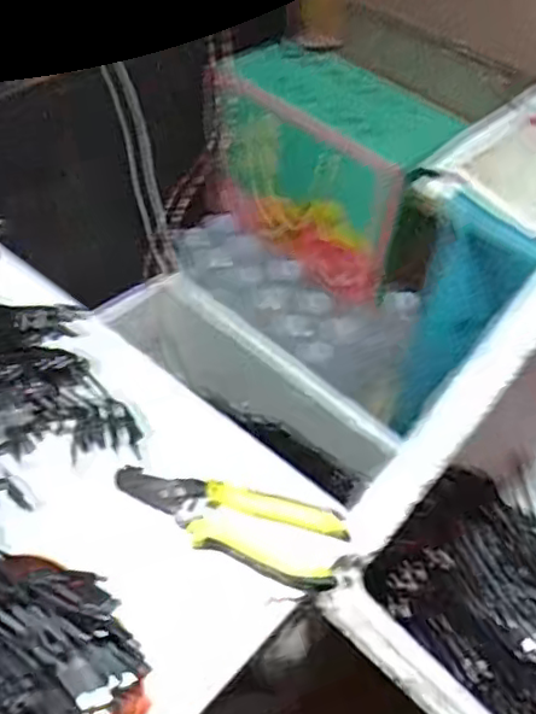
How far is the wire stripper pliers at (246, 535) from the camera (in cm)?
49.2
